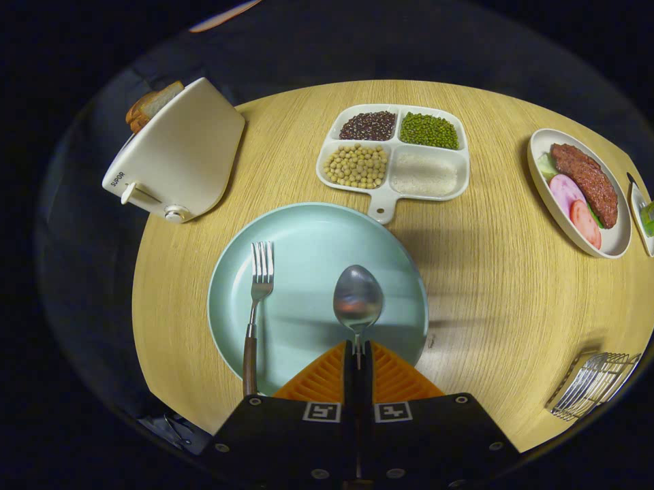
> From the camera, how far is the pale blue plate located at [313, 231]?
21.4 cm.
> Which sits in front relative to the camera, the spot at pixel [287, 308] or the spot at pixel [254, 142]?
The spot at pixel [287, 308].
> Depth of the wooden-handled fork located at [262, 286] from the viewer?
21.5 cm.
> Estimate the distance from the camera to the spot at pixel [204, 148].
22.9 cm.
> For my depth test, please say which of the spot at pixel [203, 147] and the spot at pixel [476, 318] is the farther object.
The spot at pixel [203, 147].
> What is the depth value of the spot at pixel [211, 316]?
20.3 cm.
